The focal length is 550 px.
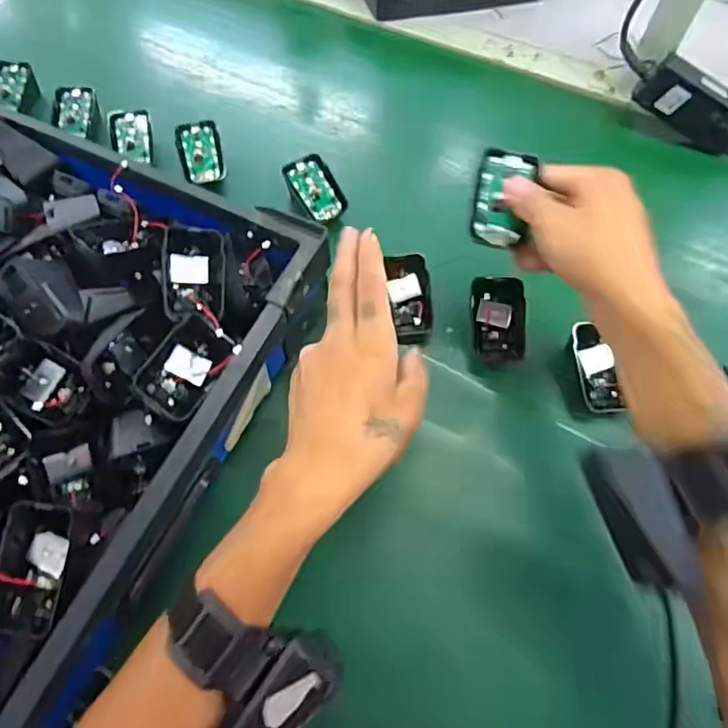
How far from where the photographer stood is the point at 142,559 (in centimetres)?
35.6

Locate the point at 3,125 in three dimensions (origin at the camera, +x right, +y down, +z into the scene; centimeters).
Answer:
(-31.8, -21.1, 44.6)

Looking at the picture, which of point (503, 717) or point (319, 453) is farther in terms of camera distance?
point (503, 717)

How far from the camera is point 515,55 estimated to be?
634mm

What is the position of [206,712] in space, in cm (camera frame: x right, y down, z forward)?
(-8.5, 18.0, 31.9)

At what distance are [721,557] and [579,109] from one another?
72.3cm

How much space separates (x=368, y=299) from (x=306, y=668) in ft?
0.66

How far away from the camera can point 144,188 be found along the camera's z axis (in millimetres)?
444

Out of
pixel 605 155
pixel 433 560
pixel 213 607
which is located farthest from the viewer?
pixel 605 155

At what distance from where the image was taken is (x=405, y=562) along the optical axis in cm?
53.5

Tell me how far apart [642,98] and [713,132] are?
79 mm

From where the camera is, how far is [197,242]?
0.39m

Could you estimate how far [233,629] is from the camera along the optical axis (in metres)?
0.31

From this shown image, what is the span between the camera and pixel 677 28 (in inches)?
20.23

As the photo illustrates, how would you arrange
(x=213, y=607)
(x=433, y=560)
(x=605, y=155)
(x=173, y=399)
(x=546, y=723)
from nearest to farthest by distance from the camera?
1. (x=213, y=607)
2. (x=173, y=399)
3. (x=546, y=723)
4. (x=433, y=560)
5. (x=605, y=155)

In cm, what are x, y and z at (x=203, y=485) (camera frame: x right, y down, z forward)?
(-11.0, 7.8, 38.4)

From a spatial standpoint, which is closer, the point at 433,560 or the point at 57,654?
the point at 57,654

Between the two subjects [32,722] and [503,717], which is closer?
[32,722]

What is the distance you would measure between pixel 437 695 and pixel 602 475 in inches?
12.45

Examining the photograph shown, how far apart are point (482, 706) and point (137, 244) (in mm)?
467

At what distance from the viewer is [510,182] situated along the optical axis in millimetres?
373

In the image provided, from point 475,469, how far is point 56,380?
1.177 feet

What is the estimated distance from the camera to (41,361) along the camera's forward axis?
0.39 meters
